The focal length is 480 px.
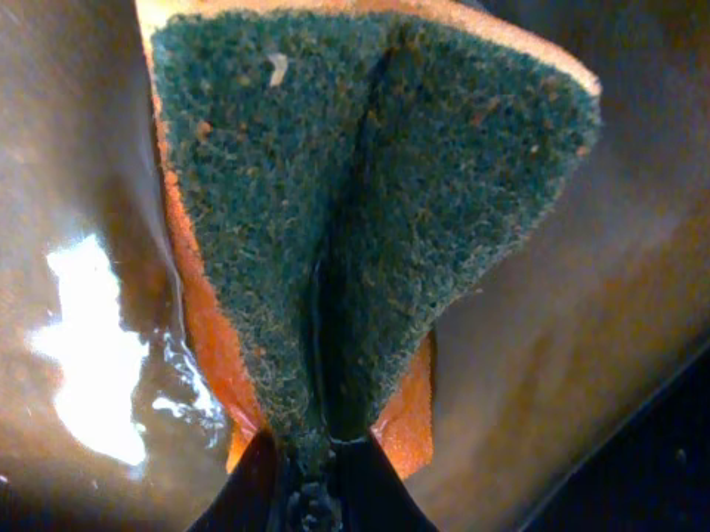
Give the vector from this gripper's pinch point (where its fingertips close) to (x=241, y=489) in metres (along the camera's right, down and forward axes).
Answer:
(-0.005, -0.004, -0.032)

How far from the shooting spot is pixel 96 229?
8.0 centimetres

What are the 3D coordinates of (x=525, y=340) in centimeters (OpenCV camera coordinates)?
(3.7, 1.7, 11.0)

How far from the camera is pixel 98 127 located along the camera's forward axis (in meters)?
0.07

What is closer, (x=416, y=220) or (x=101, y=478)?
(x=416, y=220)

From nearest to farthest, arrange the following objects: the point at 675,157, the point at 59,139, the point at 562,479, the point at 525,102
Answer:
the point at 525,102 < the point at 59,139 < the point at 675,157 < the point at 562,479

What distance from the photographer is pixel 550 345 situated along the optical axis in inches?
4.39

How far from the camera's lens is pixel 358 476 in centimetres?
6.8

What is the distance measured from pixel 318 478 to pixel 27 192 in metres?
0.07

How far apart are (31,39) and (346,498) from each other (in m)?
0.08

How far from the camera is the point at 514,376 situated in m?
0.11

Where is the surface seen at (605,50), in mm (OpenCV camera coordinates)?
(43, -37, 86)

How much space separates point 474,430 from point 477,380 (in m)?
0.01

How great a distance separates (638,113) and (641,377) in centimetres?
6.4

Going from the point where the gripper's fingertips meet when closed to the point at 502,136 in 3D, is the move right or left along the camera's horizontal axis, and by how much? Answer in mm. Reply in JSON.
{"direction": "right", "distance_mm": 26}

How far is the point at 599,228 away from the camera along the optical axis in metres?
0.10

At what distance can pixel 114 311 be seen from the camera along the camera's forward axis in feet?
0.29

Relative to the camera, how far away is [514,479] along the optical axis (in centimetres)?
12.9

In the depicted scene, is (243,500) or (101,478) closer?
(243,500)

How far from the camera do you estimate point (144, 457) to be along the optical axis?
10.3cm

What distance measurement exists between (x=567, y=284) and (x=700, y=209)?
0.03 metres

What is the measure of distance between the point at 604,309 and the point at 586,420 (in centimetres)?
3.2

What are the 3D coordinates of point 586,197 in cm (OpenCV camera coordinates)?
(4.4, -1.3, 9.7)

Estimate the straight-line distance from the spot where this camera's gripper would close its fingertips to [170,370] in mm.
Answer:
31

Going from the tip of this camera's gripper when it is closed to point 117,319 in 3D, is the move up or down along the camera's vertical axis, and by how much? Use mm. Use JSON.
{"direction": "up", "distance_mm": 23}

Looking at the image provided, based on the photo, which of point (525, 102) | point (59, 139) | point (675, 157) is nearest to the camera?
point (525, 102)

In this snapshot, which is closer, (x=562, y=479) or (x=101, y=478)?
(x=101, y=478)
